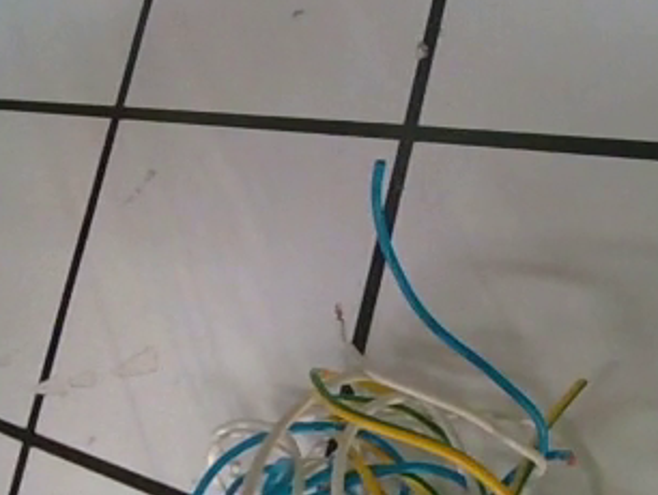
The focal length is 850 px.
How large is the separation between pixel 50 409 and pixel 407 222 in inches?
4.75

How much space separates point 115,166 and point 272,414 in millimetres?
94

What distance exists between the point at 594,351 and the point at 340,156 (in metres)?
0.079

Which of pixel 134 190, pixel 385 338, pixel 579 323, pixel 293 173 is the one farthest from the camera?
pixel 134 190

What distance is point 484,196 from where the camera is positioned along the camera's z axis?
0.191m

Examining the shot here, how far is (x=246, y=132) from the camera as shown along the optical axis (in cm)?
23.1

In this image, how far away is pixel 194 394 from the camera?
8.61 inches

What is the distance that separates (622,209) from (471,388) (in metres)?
0.049

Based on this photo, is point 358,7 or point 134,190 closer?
point 358,7

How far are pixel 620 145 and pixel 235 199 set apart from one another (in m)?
0.099

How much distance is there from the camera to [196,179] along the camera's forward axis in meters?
0.235

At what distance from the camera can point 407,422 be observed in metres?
0.181

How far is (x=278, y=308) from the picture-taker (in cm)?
21.2

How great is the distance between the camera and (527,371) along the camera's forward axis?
0.582 ft

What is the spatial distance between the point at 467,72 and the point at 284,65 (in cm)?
5.3

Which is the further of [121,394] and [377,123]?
[121,394]

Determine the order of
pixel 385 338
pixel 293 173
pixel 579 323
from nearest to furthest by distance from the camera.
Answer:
pixel 579 323 → pixel 385 338 → pixel 293 173

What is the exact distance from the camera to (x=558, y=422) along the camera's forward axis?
172 millimetres

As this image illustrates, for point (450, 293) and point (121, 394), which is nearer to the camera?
point (450, 293)

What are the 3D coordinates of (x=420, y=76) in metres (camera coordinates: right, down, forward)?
(0.022, -0.041, 0.207)

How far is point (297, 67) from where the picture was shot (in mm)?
227

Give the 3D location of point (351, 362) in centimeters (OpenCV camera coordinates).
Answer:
(0.5, 2.7, 19.7)

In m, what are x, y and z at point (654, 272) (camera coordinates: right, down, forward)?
(0.065, 0.005, 0.169)
